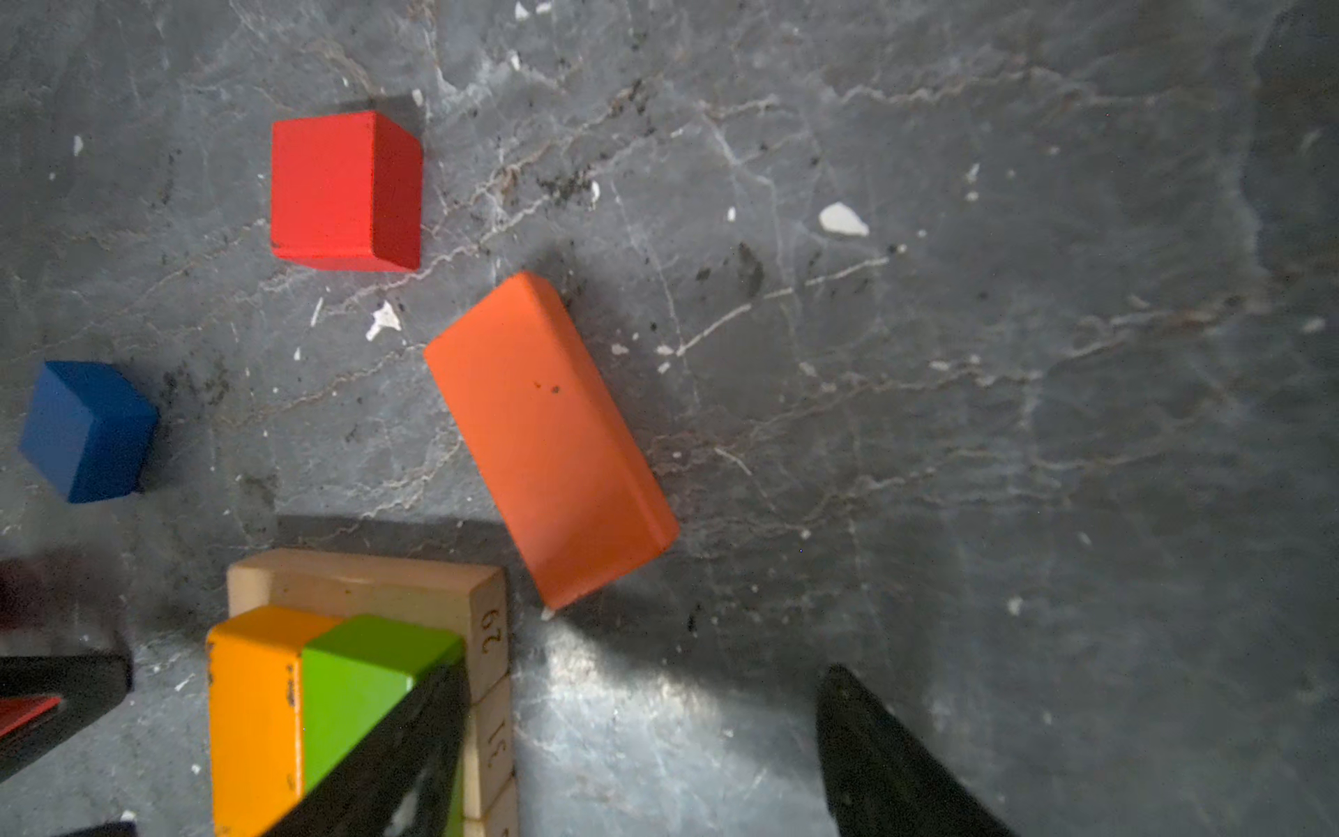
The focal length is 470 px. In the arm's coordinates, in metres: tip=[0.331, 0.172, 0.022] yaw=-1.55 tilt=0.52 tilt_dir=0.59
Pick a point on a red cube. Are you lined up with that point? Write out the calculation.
Red cube: at (346, 164)
Spot straight below the gripper: (651, 655)
Error right in the image ≈ -0.064 m
Error up in the image ≈ 0.103 m
Image right, in the arm's axes = (cos(yaw), sin(yaw)) = (cos(-1.55), sin(-1.55)) = (0.021, -1.000)
Image up, in the arm's axes = (-sin(yaw), cos(yaw)) = (1.000, 0.021)
Move = error right * image right + error up * image up = -0.064 * (0.021, -1.000) + 0.103 * (1.000, 0.021) = (0.102, 0.066) m
New position = tip + move = (0.331, 0.172) + (0.102, 0.066) = (0.433, 0.238) m
Length of the move = sqrt(0.102^2 + 0.066^2) = 0.121 m
Lined up (within 0.02 m)? 0.121 >= 0.02, so no
